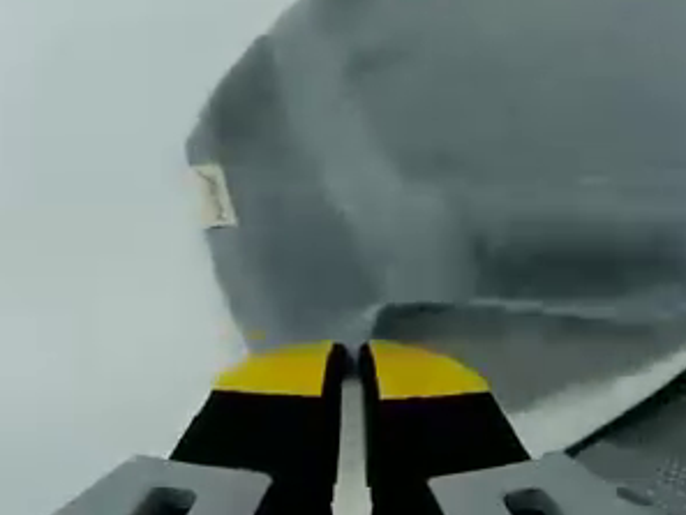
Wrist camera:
What's the distance to the point at <636, 183> from the camera position? Give it in cm.
Answer: 22.2cm.
Please report the distance between the lens and the point at <613, 63>. Give it in cm.
Answer: 26.7cm.
Depth to the point at <192, 266>, please. Give it in cm.
Answer: 23.2cm.
